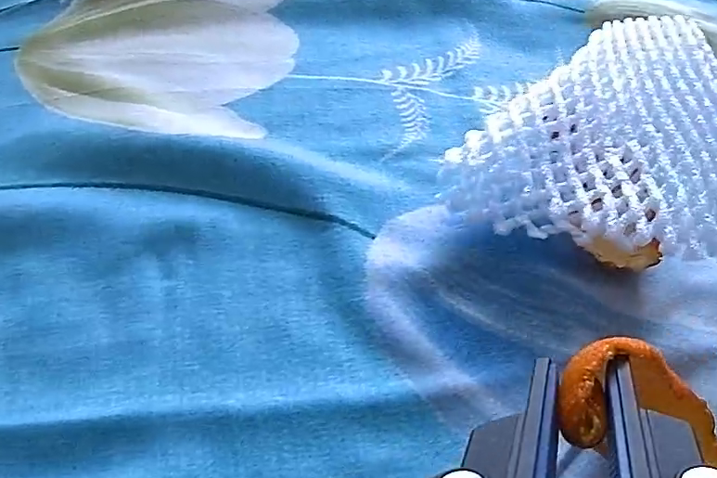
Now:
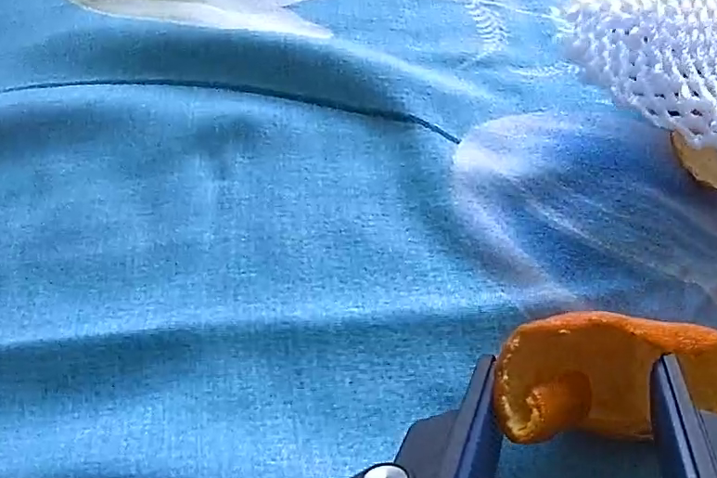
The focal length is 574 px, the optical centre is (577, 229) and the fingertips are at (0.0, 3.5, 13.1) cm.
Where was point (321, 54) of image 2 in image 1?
[252, 157]
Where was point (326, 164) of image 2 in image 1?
[256, 264]
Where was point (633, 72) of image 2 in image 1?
[546, 153]
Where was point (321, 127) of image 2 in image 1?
[252, 228]
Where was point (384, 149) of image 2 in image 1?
[307, 248]
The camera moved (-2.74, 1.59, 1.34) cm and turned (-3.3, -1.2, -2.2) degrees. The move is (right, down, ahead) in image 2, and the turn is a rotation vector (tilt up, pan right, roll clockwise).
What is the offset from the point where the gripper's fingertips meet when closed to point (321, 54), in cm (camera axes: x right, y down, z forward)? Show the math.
In image 1: (252, 157)
Lens distortion: too large to triangulate
Depth by eye ~ 16.5 cm
Right of the camera ~ -8.2 cm
Down from the camera ~ -5.6 cm
From the fingertips = (right, down, depth) - fingertips = (-8.2, -5.6, 16.5) - (0.0, 3.5, 13.1) = (-8.2, -9.1, 3.4) cm
Between the fingers? no
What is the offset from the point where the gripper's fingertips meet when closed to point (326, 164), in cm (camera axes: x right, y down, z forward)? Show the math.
In image 1: (256, 264)
Lens distortion: too large to triangulate
Depth by eye ~ 14.9 cm
Right of the camera ~ -7.0 cm
Down from the camera ~ -1.8 cm
From the fingertips = (right, down, depth) - fingertips = (-7.0, -1.8, 14.9) - (0.0, 3.5, 13.1) = (-7.0, -5.3, 1.8) cm
Between the fingers? no
